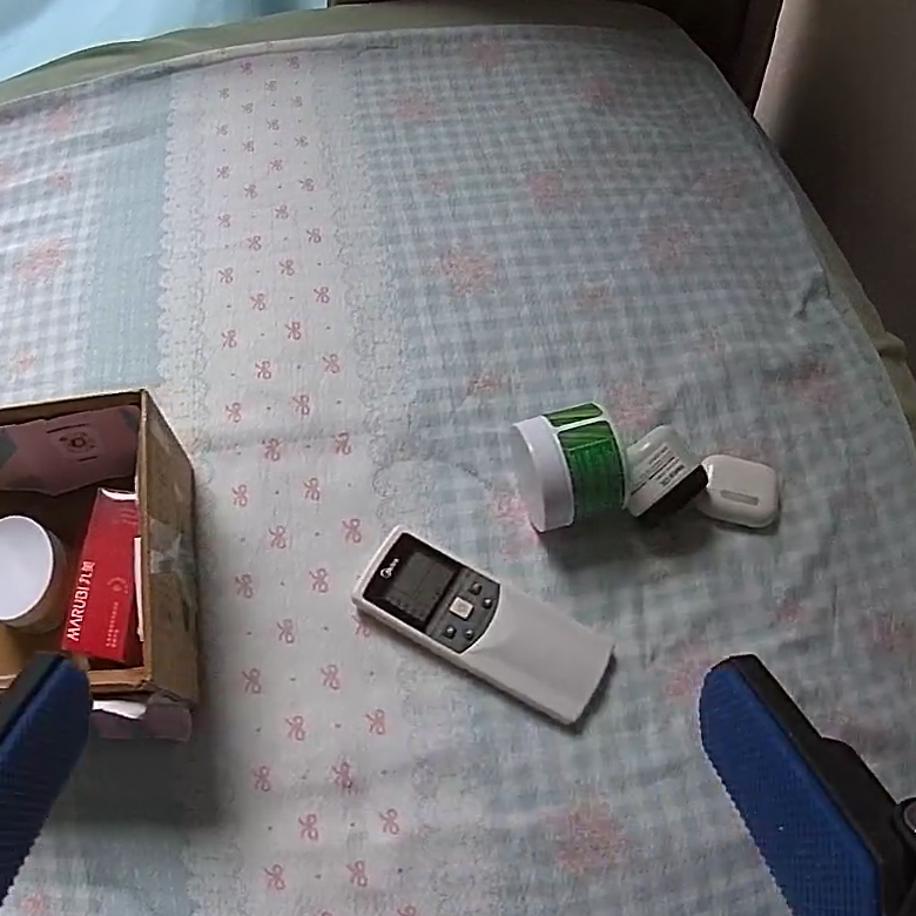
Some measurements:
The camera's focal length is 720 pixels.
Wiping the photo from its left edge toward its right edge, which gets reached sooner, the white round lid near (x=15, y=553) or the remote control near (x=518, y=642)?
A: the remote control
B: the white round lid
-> B
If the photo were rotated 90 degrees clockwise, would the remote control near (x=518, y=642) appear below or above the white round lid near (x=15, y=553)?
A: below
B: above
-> A
